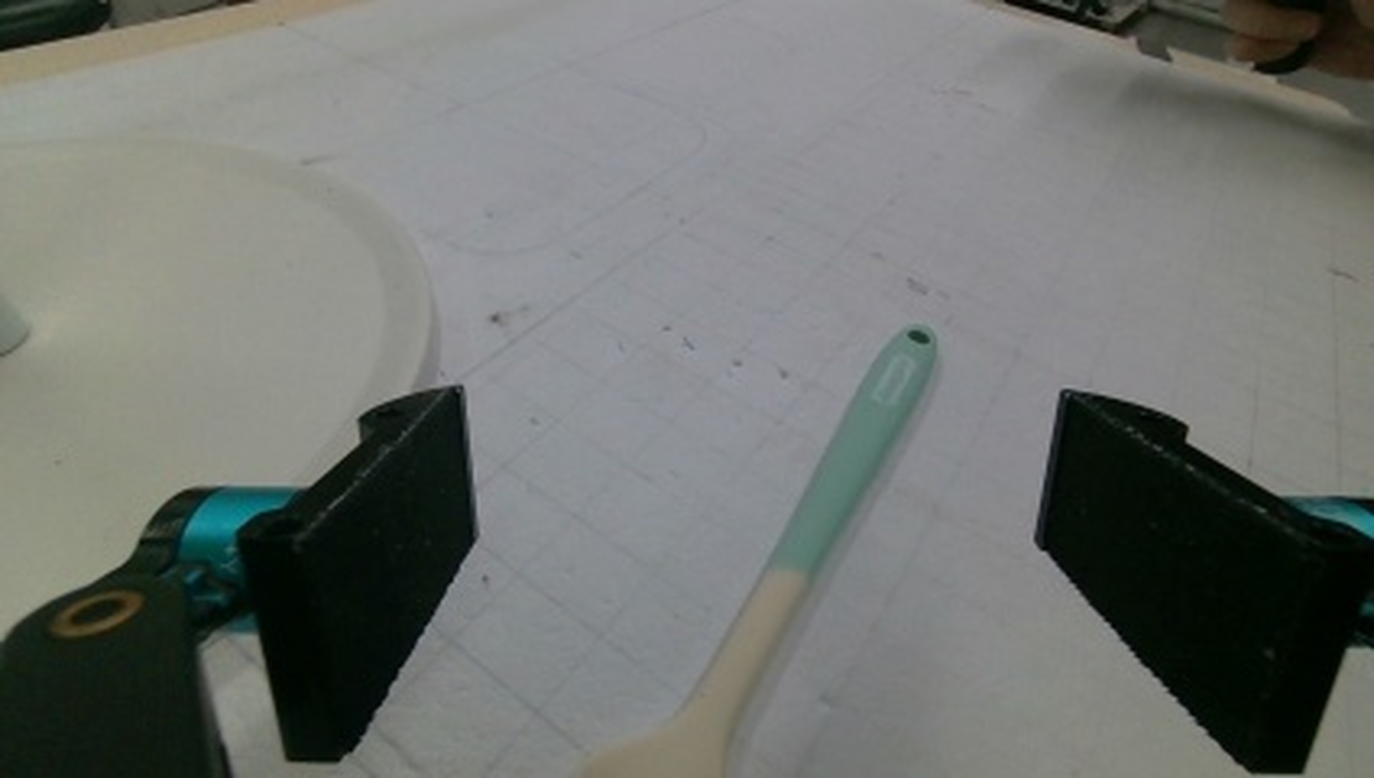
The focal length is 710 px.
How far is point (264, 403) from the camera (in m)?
0.169
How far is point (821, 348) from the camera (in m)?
0.224
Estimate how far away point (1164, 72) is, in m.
0.465
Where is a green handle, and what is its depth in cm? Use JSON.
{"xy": [889, 393], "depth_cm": 20.8}
